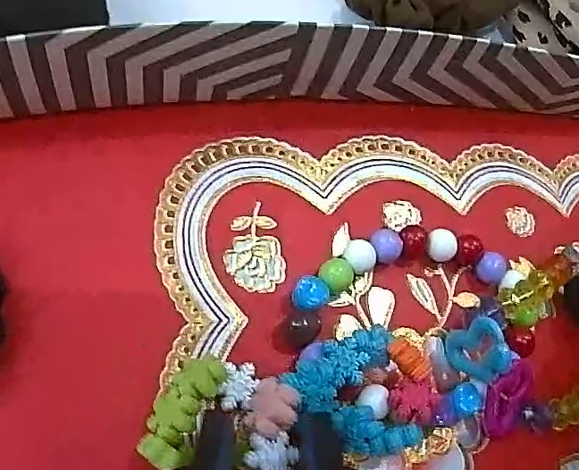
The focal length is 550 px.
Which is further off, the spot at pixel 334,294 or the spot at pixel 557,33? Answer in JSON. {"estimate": "spot at pixel 557,33"}
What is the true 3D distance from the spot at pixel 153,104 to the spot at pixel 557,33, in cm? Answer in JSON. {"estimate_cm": 16.0}
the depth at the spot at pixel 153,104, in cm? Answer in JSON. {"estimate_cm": 16.3}
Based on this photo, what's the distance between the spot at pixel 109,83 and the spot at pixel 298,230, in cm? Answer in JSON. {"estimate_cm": 6.9}
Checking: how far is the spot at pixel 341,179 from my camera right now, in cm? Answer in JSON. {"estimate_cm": 16.7}
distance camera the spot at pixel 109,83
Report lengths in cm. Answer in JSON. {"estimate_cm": 14.8}
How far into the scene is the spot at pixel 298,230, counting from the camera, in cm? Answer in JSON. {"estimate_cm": 15.8}
